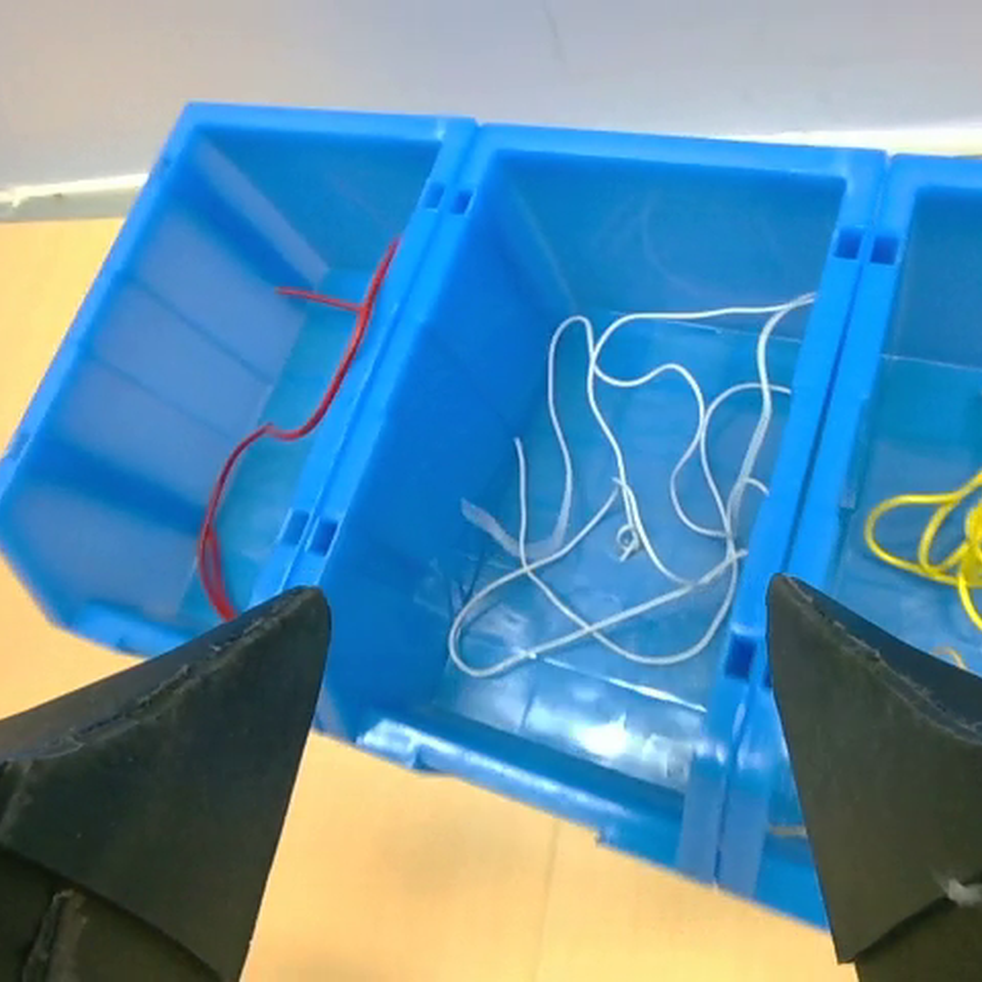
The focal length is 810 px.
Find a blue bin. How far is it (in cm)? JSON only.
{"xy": [185, 352], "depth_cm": 37.9}
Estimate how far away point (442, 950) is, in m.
0.32
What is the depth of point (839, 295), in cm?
25.0
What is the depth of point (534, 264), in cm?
35.7
